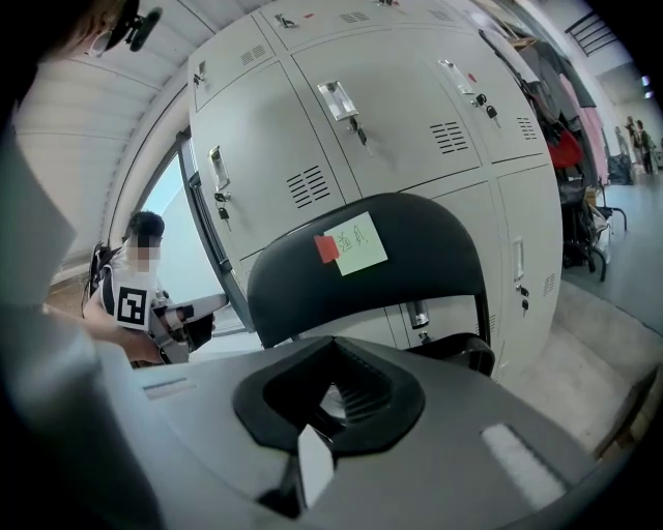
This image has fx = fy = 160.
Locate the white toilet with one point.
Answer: white toilet not visible
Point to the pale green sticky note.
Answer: (359, 243)
